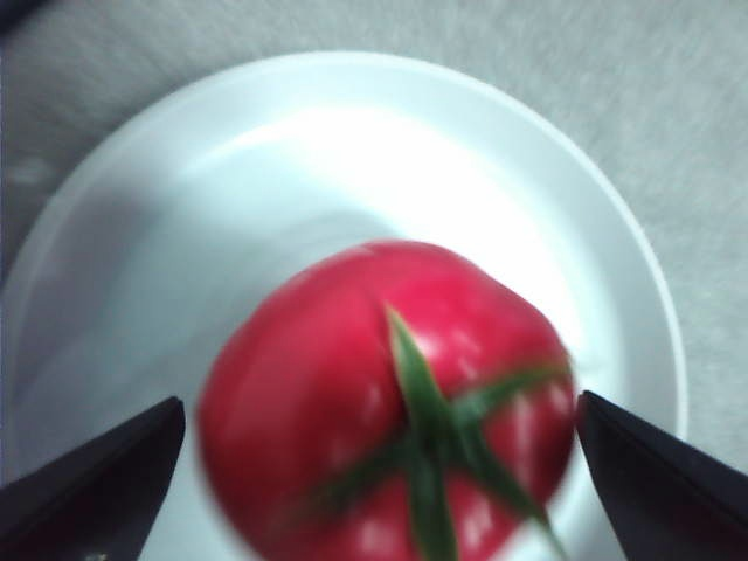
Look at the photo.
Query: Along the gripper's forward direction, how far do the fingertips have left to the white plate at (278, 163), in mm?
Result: Counting only the direction the gripper points, the white plate is ahead of the jaw tips by 61mm.
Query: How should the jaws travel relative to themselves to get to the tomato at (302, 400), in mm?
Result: Using the gripper's own axes, the move from the fingertips to the tomato is 15mm to the left, 18mm up and 25mm back.
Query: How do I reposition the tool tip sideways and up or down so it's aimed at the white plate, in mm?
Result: You point straight at the white plate after moving 33mm to the left and 48mm up.
